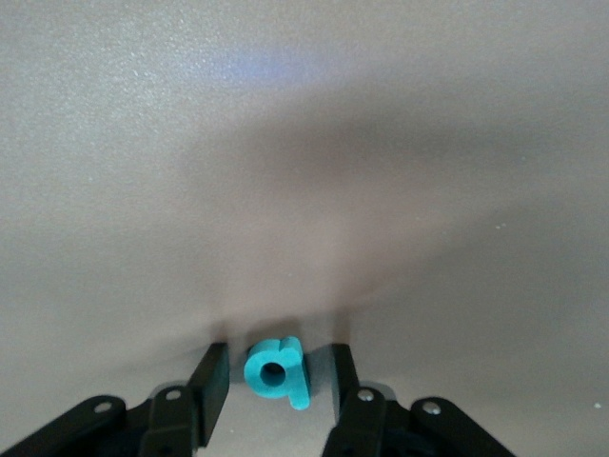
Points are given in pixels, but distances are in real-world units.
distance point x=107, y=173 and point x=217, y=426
Roughly 12.1 cm.

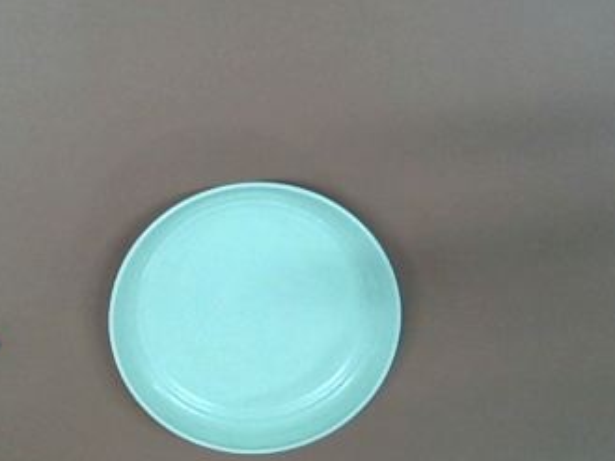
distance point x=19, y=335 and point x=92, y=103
Roughly 17.4 cm.

